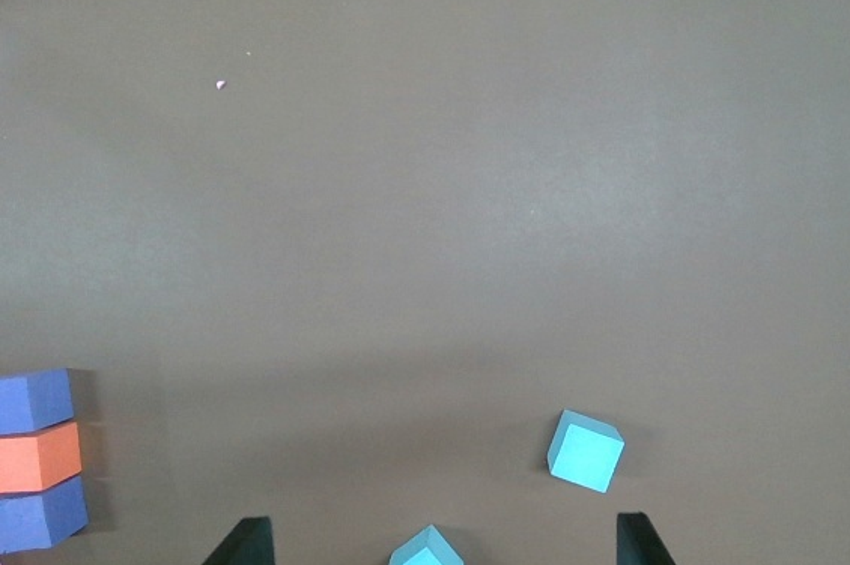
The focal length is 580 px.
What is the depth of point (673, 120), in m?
0.63
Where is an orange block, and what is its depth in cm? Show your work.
Pixel: (41, 459)
Endpoints: (36, 431), (42, 490)
Apparent size = √((42 - 36)² + (490 - 431)²) = 59 px
Physical size ≈ 6.3 cm
Distance = focal length · physical size / apparent size = 580 · 6.3 / 59 = 61.9 cm
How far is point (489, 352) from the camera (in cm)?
65.2
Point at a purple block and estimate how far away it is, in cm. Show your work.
Pixel: (41, 519)
Endpoints: (34, 493), (49, 546)
Apparent size = √((49 - 34)² + (546 - 493)²) = 55 px
Physical size ≈ 6.0 cm
Distance = focal length · physical size / apparent size = 580 · 6.0 / 55 = 63.3 cm
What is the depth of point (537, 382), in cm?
65.4
